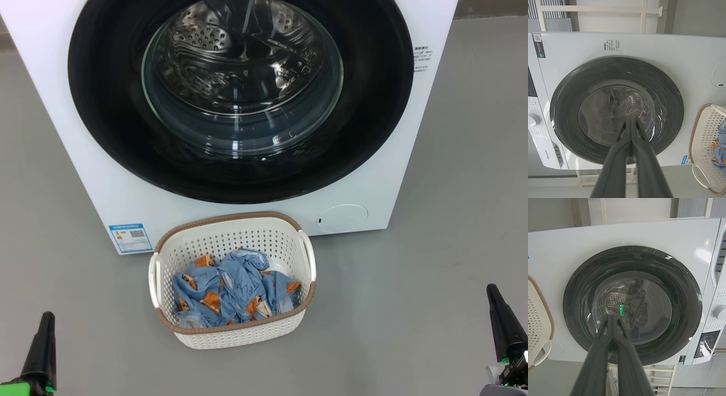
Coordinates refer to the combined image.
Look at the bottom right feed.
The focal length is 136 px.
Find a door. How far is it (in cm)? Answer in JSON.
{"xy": [633, 258], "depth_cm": 37.2}
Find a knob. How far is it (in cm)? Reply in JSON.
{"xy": [722, 311], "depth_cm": 44.4}
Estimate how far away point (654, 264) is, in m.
0.376
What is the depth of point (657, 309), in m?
0.496
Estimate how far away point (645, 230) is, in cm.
35.3
